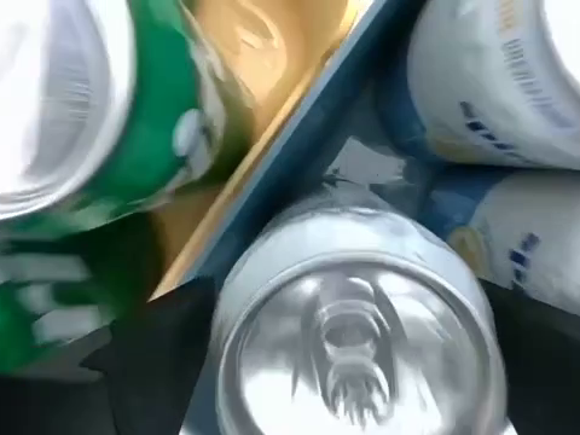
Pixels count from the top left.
The forward offset of the yellow tray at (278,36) from the gripper's fingertips along the gripper's pointing direction is 3.7 inches.
The left/right displacement of the yellow tray relative to the tool tip is 0.8 inches to the left.
Looking through the wrist camera, the vertical separation between the gripper's forward line and the yellow tray is 2.8 inches up.
Distance from the claw tips to the can at (353,324) is estimated at 1.4 inches.
